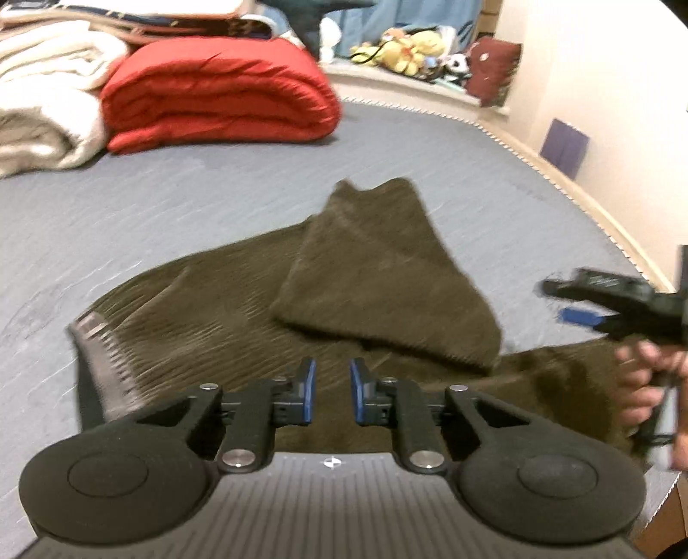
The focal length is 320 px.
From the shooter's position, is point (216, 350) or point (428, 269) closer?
point (216, 350)

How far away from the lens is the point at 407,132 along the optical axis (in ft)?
3.07

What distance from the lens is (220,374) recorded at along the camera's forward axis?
0.26 meters

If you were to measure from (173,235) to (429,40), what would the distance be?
1.43 m

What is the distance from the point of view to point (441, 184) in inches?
26.65

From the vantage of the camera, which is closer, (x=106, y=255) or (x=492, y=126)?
(x=106, y=255)

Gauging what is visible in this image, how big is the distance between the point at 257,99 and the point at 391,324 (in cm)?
57.8

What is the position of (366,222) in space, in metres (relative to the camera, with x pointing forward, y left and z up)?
(0.463, -0.045, 0.096)

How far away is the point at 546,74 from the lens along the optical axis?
1065 millimetres

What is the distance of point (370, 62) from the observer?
4.034 ft

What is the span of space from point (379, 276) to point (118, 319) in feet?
0.95

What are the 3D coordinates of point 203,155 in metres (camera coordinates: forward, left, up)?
(0.619, 0.291, 0.291)

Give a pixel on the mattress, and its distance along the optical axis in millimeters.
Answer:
(171, 214), 450 millimeters

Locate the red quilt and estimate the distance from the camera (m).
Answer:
(214, 90), 0.543 m

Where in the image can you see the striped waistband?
[97,344]

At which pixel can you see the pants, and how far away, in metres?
(387,275), 0.369 metres

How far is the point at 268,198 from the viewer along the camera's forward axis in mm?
520

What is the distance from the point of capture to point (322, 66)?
99.7 centimetres

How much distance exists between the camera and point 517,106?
1200 mm

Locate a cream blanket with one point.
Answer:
(38, 107)

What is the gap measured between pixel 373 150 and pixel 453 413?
775 mm
